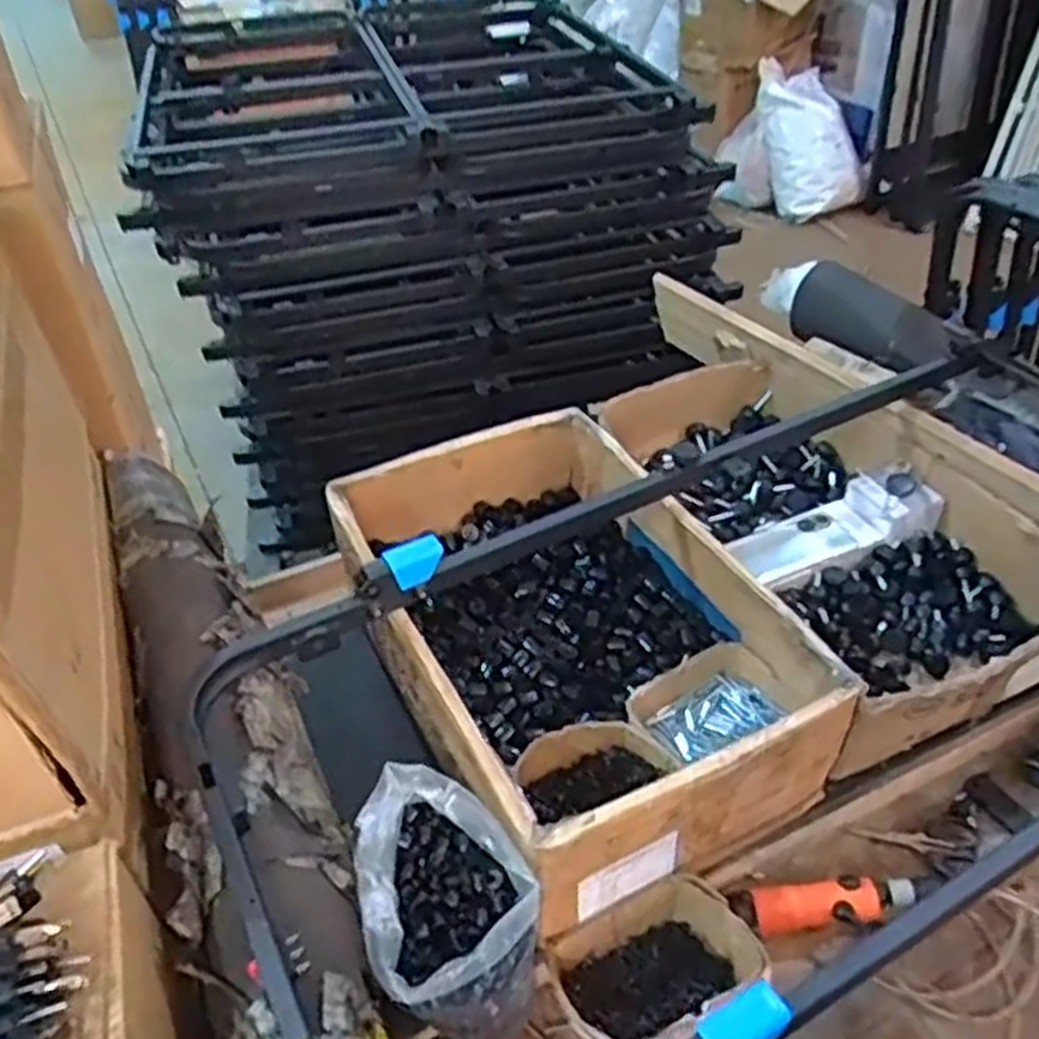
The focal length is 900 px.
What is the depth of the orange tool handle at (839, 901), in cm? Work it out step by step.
Endpoints: (755, 915), (916, 891)
Physical size ≈ 15.4 cm
Size in the image = √((916 − 755)² + (915 − 891)²) = 163 px
Distance = focal length × physical size / size in the image = 900 × 15.4 / 163 = 85.0 cm
